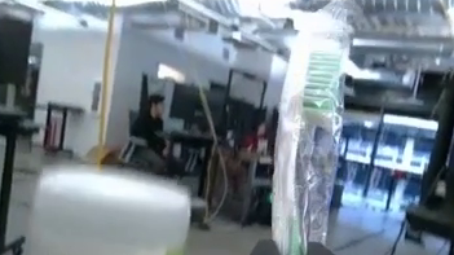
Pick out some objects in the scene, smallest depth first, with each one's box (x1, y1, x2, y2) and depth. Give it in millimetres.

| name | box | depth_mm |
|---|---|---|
| computer monitor | [168, 83, 200, 123] | 4700 |
| black standing desk | [164, 131, 213, 201] | 4782 |
| black standing desk | [44, 102, 85, 154] | 5113 |

